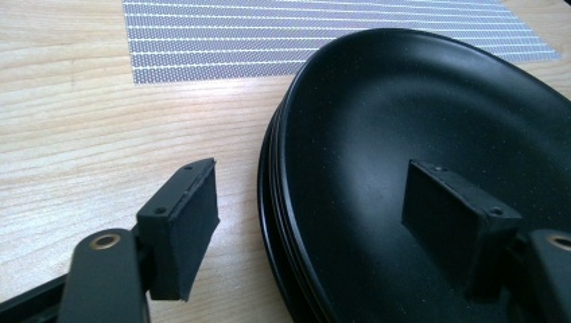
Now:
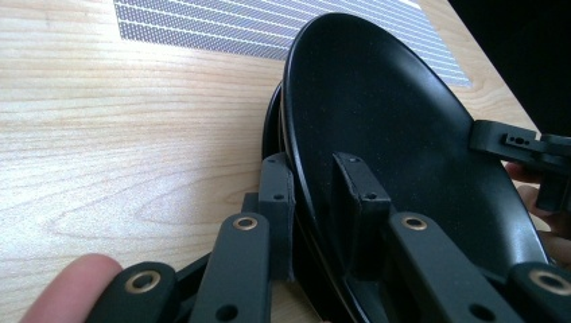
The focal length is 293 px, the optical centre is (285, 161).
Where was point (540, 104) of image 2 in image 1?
out of view
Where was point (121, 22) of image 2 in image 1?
[135, 69]
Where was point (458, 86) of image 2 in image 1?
[538, 62]
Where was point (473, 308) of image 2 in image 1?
on the gripper
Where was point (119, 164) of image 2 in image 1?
[125, 204]
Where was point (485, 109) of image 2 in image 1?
out of view
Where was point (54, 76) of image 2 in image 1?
[74, 129]
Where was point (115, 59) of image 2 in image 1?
[127, 105]
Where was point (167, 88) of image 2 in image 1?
[175, 123]
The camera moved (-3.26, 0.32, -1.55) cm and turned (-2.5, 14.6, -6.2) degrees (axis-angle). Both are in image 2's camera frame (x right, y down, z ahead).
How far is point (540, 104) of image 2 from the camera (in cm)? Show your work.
Match in image 1: out of view, so can't triangulate
Depth by eye ≈ 102.5 cm
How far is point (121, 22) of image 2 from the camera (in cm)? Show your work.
Match in image 1: (135, 69)
Lens distortion: small
Without the rotation = (135, 69) rotated by (2.5, -14.6, 6.2) degrees = (35, 12)
Disparity in x = 35 − 121 = -86 px
Pixels from centre = 35 − 285 = -250 px
Depth = (focal length × move right − pixels from centre × move ahead) / disparity = (293 × (-3.26) − (-250) × (-1.55)) / (-86) = (-955.18 − 387.5) / (-86) = -1342.68 / (-86) = 15.6 cm
